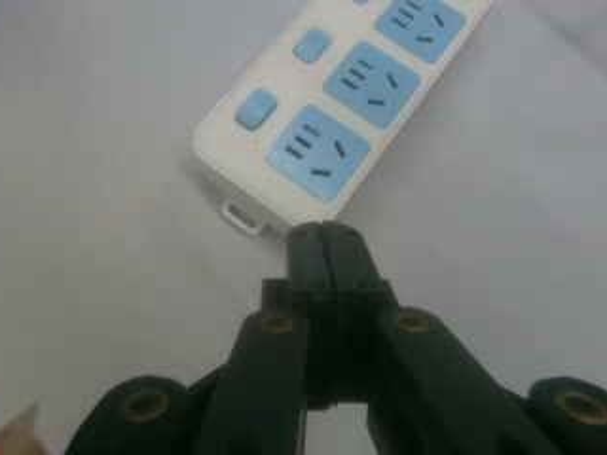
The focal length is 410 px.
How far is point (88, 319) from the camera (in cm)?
18.3
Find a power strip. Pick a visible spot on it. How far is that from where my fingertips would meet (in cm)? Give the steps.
Where the fingertips would meet: pixel (316, 251), depth: about 11.2 cm
Power strip: pixel (291, 139), depth: about 17.7 cm
Forward = object depth - fingertip depth = 17.7 - 11.2 = 6.5 cm
Right of the fingertips: about -0.6 cm
Down from the fingertips: about -4.4 cm
Straight-line distance = sqrt(forward^2 + right^2 + down^2) = sqrt(6.5^2 + (-0.6)^2 + (-4.4)^2) = 7.9 cm
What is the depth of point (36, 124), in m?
0.205
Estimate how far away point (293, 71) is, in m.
0.186
